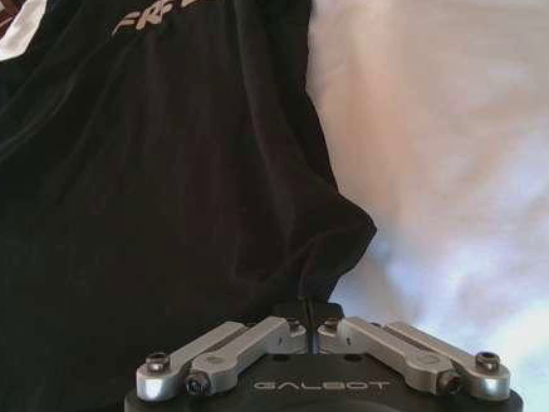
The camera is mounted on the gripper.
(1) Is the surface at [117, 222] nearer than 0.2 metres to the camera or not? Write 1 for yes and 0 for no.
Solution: 0
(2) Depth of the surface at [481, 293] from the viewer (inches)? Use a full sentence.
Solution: Relative to the camera, the surface at [481, 293] sits at a depth of 8.7 inches.
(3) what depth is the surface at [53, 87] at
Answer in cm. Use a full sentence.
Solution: The distance between the lens and the surface at [53, 87] is 52.6 centimetres.
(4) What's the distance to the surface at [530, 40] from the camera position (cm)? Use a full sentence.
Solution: In this image, the depth of the surface at [530, 40] is roughly 27.9 centimetres.
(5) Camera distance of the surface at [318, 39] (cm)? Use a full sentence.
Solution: The camera sees the surface at [318, 39] at a depth of 37.1 centimetres.
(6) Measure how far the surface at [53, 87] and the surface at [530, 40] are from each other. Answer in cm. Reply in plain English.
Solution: Straight-line distance, the surface at [53, 87] to the surface at [530, 40]: 45.9 centimetres.
